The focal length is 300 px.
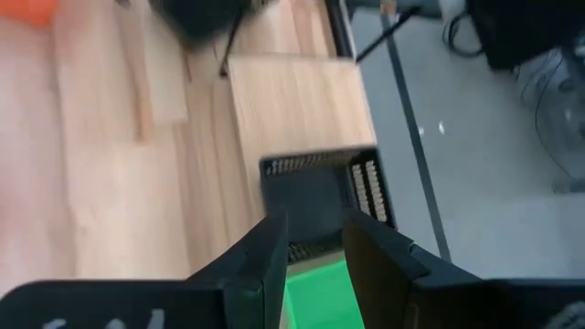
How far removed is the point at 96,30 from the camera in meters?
0.367

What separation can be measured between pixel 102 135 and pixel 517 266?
2.281 metres

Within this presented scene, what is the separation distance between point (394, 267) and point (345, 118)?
1.237 feet

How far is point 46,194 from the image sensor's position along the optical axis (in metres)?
0.315

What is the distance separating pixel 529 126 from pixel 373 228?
2.645 m

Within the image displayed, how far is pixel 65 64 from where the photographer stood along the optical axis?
34.7cm

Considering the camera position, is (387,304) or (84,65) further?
(84,65)

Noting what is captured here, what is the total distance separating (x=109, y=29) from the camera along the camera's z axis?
373mm

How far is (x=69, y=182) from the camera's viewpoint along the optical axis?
0.325 m

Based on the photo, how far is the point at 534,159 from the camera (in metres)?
2.058

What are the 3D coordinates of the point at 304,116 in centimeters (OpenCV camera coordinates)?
(1.8, -6.7, 40.2)

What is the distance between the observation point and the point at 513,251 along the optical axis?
1821 millimetres

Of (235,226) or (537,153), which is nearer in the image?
(235,226)

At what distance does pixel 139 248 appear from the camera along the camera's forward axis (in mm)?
338

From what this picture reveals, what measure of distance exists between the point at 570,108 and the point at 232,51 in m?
2.972

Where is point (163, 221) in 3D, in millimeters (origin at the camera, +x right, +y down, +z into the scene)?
(-152, 65, 352)
